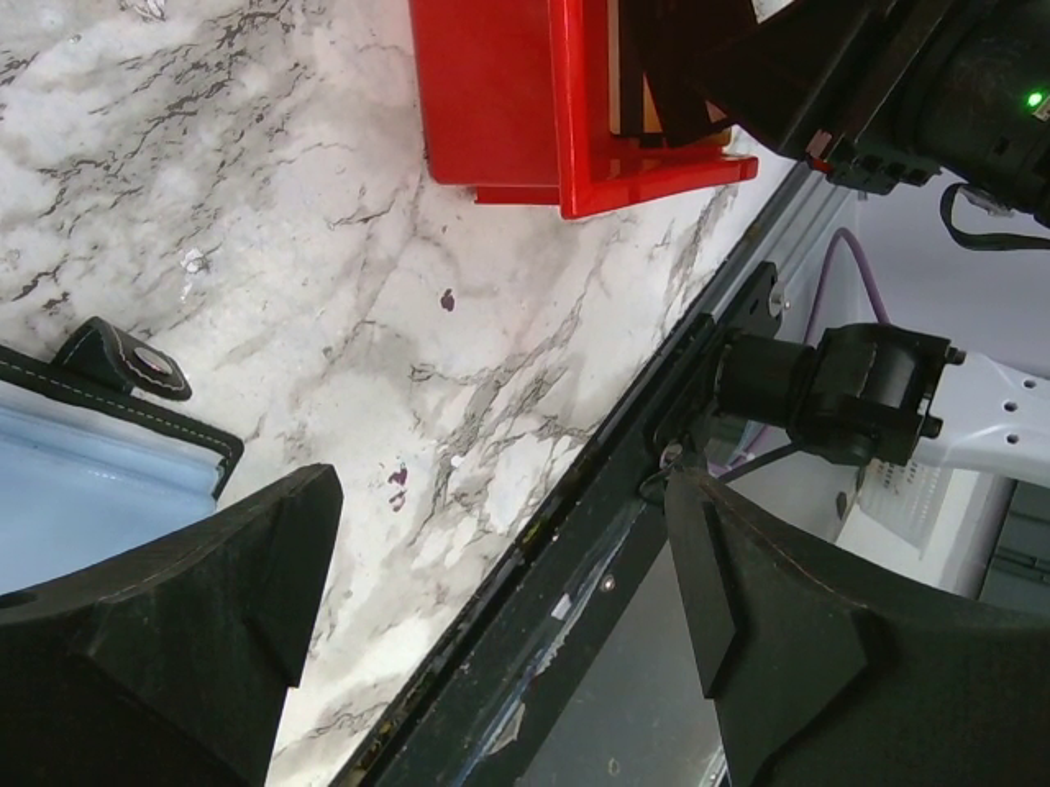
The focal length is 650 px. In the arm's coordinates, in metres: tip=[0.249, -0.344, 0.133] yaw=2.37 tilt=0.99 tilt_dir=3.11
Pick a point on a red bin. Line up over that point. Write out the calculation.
Red bin: pixel (512, 69)
Spot straight below the gripper: (259, 395)
Gap right in the image ~ 0.069 m
Gap up in the image ~ 0.107 m
Image right, in the arm's axes = (cos(yaw), sin(yaw)) = (cos(2.37), sin(2.37)) = (-0.717, 0.697)
Image up, in the arm's axes = (-sin(yaw), cos(yaw)) = (-0.697, -0.717)
Move = gap right * image right + gap up * image up = 0.069 * (-0.717, 0.697) + 0.107 * (-0.697, -0.717) = (-0.124, -0.029) m
Goal = tip + move = (0.249, -0.344) + (-0.124, -0.029) = (0.125, -0.373) m
Length of the move = sqrt((-0.124)**2 + (-0.029)**2) = 0.127 m
Lined up before the move (within 0.02 m)? 0.127 >= 0.02, so no
